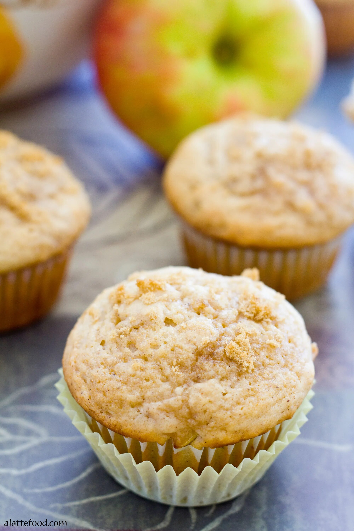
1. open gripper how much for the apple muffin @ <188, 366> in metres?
0.068 metres.
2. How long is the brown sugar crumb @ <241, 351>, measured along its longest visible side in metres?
0.010 metres.
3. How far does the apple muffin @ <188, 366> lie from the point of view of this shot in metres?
0.226 metres.
